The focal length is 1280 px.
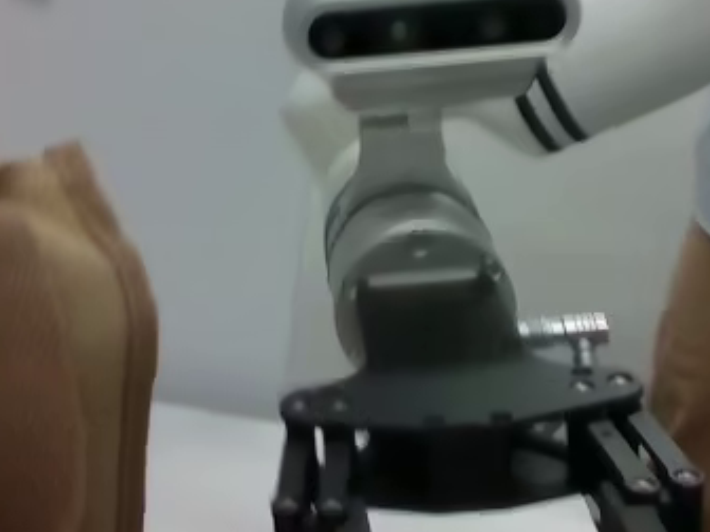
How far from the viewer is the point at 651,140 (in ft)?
8.656

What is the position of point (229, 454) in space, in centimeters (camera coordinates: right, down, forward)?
(-7.6, 11.4, 78.0)

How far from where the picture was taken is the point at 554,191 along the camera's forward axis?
2650mm

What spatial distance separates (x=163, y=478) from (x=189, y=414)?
0.113 metres

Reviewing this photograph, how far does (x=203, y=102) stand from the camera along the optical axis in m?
0.854

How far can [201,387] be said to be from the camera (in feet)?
2.887

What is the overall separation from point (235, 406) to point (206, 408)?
2.9cm

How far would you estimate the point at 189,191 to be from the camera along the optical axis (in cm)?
86.2

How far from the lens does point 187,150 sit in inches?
33.81

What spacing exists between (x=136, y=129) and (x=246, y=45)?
0.308ft

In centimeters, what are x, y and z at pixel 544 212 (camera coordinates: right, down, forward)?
(38.4, -11.1, 265.6)

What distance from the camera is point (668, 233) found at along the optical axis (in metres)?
2.665

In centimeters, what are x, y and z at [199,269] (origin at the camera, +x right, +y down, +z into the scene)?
(-10.5, 0.2, 86.8)

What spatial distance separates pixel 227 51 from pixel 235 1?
34 millimetres

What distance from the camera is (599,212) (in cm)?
265.7

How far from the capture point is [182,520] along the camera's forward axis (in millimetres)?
675
